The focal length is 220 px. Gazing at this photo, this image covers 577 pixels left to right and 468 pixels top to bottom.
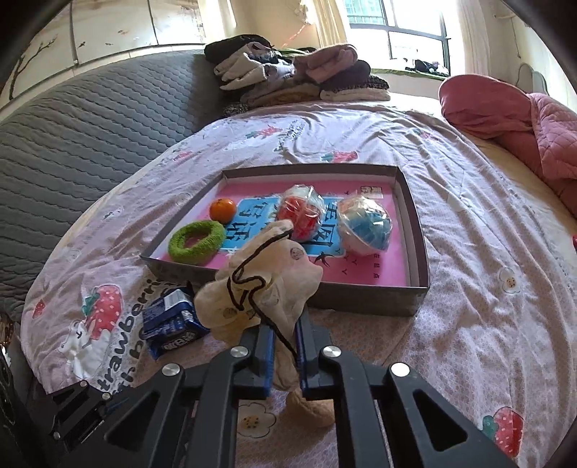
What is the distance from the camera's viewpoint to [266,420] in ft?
0.39

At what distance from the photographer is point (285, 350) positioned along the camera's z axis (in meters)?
0.10

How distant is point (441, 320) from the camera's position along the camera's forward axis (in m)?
0.14

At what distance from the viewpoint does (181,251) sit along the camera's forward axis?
0.23 m

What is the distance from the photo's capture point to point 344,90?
905mm

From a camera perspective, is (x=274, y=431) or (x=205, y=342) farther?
(x=205, y=342)

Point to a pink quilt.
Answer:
[522,126]

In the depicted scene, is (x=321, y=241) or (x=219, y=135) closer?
(x=321, y=241)

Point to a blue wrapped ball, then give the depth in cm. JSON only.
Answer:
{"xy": [366, 226], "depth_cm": 17.0}

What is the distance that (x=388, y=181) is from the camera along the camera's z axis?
0.30m

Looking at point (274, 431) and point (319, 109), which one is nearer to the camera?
point (274, 431)

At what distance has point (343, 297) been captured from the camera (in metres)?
0.16

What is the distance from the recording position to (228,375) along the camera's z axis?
0.07 metres

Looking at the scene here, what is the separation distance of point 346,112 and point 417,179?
49.0cm

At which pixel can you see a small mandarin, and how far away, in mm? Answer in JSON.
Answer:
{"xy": [223, 210], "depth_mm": 282}

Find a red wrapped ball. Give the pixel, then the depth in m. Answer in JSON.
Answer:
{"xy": [301, 212], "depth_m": 0.209}

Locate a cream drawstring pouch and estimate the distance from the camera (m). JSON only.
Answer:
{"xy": [263, 284], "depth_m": 0.108}

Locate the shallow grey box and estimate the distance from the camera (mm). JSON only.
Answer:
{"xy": [418, 230], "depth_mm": 184}

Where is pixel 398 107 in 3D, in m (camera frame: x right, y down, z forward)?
(0.466, -0.603, 0.691)

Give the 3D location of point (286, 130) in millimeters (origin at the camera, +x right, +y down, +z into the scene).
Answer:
(-1, -341, 558)

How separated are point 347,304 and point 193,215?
265 millimetres

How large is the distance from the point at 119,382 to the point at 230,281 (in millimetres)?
183

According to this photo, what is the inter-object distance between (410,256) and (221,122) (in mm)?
1013
